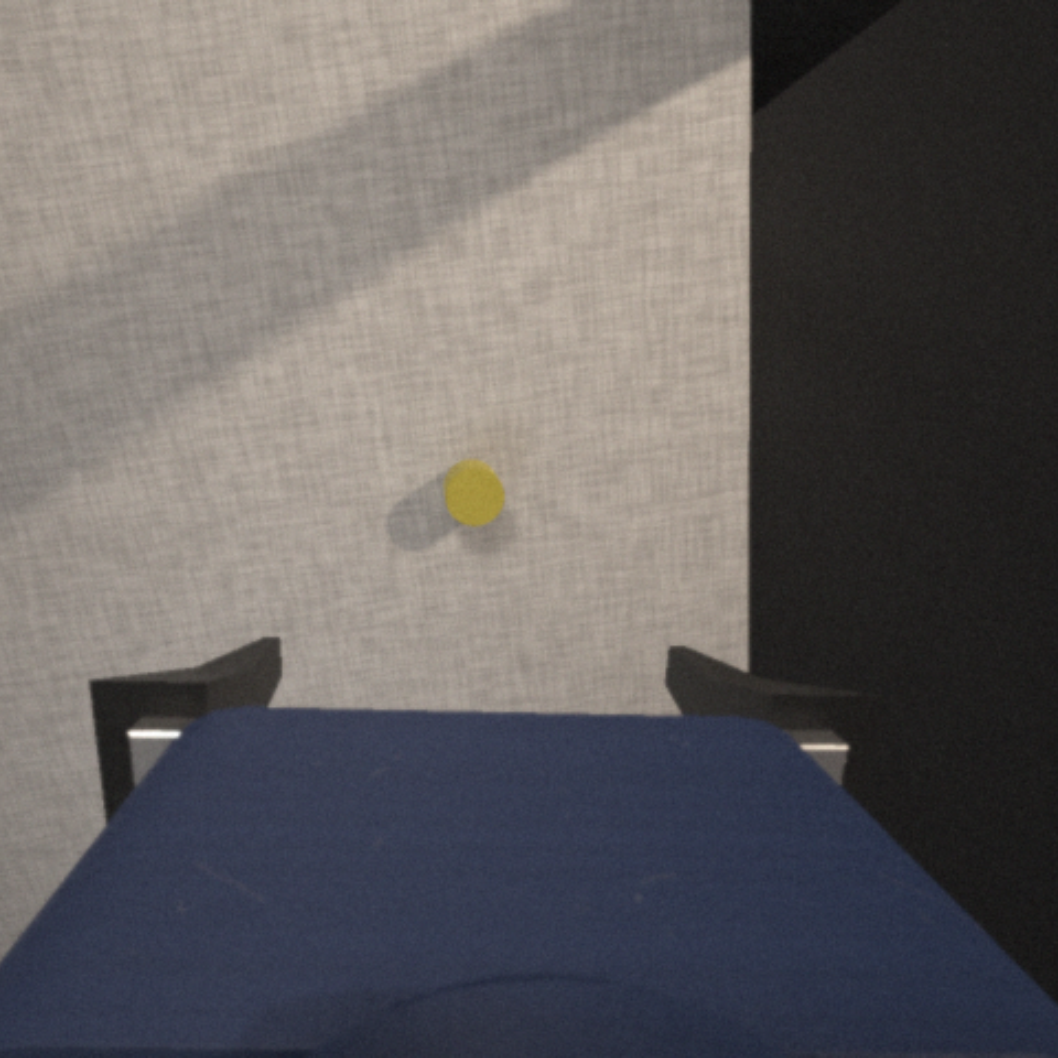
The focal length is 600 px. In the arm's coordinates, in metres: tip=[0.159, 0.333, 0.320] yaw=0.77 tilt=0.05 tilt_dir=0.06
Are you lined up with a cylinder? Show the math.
Cylinder: pixel (472, 492)
Where the gripper would land: (441, 465)
Error right in the picture ≈ 0.024 m
Error up in the picture ≈ -0.013 m
Picture right, in the arm's axes = (cos(yaw), sin(yaw)) = (cos(0.77), sin(0.77)) = (0.718, 0.696)
Picture up, in the arm's axes = (-sin(yaw), cos(yaw)) = (-0.696, 0.718)
Move = error right * picture right + error up * picture up = 0.024 * (0.718, 0.696) + (-0.013) * (-0.696, 0.718) = (0.026, 0.007) m
Goal = tip + move = (0.159, 0.333) + (0.026, 0.007) = (0.185, 0.340) m
Distance to move = sqrt(0.026^2 + 0.007^2) = 0.027 m
Lined up (within 0.02 m)? 0.027 >= 0.02, so no
